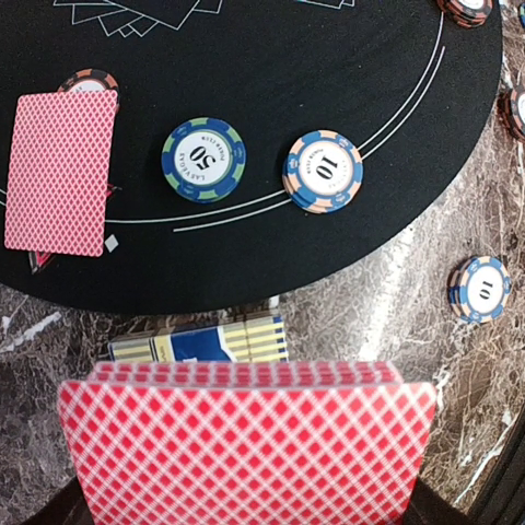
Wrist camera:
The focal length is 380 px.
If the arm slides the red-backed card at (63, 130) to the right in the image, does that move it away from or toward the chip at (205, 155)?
toward

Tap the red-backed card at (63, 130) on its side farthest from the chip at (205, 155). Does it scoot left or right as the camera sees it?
right

